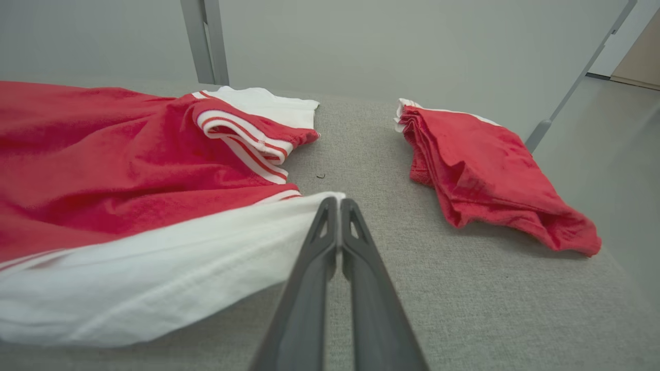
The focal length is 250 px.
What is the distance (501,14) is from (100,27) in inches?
36.25

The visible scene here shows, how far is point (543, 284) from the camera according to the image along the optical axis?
0.18m

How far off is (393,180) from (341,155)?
0.188 ft

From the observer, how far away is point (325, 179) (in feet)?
0.75

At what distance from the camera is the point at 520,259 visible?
0.641ft

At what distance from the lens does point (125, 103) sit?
0.797 feet

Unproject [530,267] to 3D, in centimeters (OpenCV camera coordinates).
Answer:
(15.5, 6.5, 19.1)

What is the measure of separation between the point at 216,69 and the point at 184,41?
0.09 meters

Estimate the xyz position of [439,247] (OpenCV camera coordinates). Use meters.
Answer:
(0.082, 0.048, 0.191)

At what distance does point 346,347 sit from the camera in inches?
5.31

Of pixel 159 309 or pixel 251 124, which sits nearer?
pixel 159 309

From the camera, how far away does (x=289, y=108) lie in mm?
299

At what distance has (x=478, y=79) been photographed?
68.1cm

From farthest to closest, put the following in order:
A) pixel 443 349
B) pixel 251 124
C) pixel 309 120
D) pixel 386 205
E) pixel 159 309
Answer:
pixel 309 120 > pixel 386 205 > pixel 251 124 > pixel 443 349 > pixel 159 309

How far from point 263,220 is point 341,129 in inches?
8.15

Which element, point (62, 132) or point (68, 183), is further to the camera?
point (62, 132)

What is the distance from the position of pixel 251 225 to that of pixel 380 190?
0.464ft

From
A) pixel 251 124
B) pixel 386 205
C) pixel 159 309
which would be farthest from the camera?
pixel 386 205

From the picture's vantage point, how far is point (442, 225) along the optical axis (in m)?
0.21

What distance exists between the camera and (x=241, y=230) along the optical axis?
0.11 meters

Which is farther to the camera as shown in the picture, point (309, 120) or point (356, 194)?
point (309, 120)

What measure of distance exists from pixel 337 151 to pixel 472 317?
6.95 inches

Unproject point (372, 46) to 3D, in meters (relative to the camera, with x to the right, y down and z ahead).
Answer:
(0.103, -0.331, 0.609)
